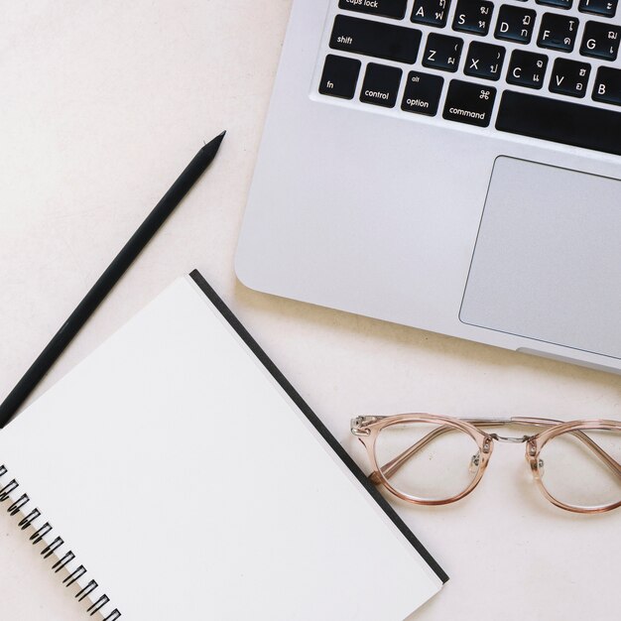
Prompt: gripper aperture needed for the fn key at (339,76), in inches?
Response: 0.6 in wide.

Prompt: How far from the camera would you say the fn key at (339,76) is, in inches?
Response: Estimated at 17.7 in.

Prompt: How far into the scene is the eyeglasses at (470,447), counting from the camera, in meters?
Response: 0.476 m, roughly.

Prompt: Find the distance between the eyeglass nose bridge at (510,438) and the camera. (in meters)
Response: About 0.472 m from the camera.

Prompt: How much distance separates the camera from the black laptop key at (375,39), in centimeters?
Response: It's about 44.4 cm away.

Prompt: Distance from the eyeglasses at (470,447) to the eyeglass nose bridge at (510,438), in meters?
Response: That's roughly 0.018 m.

